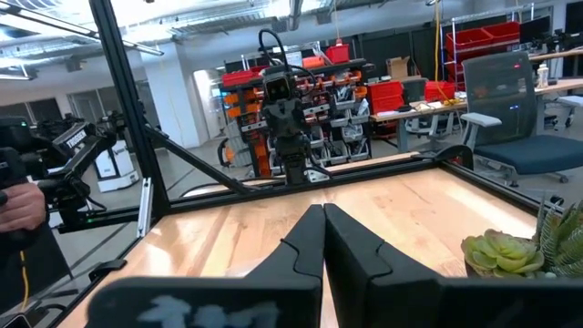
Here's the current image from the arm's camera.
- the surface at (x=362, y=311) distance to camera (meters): 0.06
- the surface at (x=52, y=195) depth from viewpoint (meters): 0.70
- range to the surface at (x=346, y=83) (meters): 2.26
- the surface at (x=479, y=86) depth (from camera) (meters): 2.06
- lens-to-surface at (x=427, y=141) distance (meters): 3.47
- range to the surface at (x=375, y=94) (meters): 2.48
